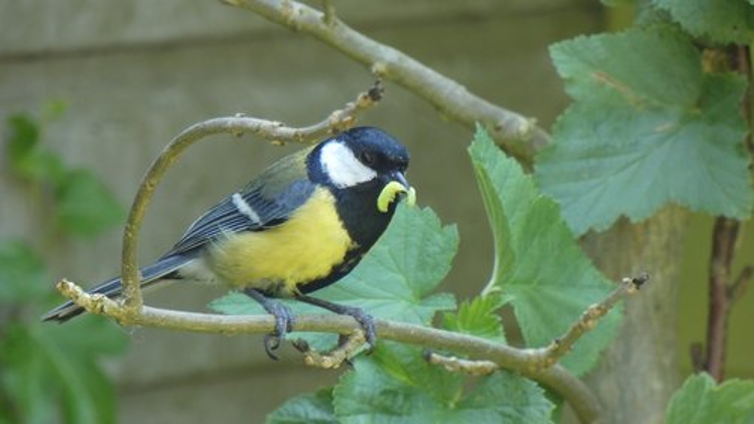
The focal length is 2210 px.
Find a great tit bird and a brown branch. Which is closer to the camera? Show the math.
Great tit bird: at (288, 230), depth ~ 80.5 cm
Brown branch: at (201, 133), depth ~ 63.2 cm
Comparison: 63.2 < 80.5
Closer: brown branch
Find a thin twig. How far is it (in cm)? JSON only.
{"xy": [398, 332], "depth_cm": 72.1}
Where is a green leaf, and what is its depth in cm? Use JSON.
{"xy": [539, 260], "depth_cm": 80.4}
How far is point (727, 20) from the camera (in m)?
0.794
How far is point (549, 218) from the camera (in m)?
0.801
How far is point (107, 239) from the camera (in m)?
1.093
